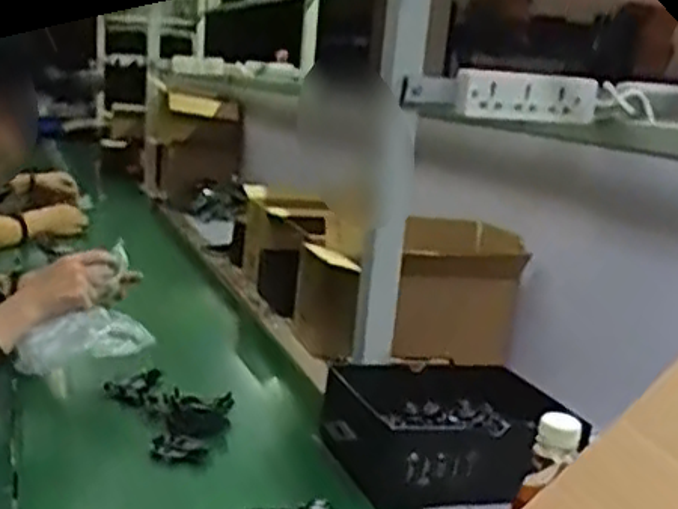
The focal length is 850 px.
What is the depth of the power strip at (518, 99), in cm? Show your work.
Edge pixels: (456, 92), (596, 102)
True size ≈ 15.8 cm
Apparent size = √((596 − 456)² + (102 − 92)²) = 140 px
Distance = focal length × true size ÷ apparent size = 850 × 15.8 ÷ 140 = 95.9 cm
